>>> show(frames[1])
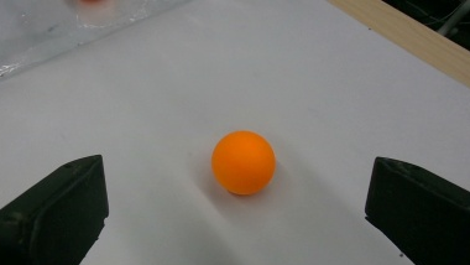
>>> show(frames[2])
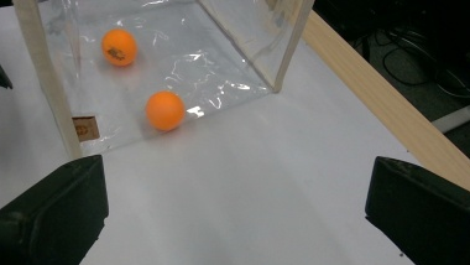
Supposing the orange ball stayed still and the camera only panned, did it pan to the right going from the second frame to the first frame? No
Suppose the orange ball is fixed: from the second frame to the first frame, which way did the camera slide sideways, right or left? Left
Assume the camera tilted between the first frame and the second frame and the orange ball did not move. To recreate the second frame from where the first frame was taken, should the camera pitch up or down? Down
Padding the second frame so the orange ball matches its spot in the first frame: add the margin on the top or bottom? Top
